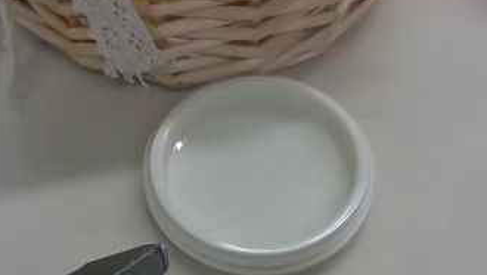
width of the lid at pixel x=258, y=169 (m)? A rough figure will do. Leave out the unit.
0.08
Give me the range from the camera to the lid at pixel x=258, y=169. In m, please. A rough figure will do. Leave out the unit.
0.22
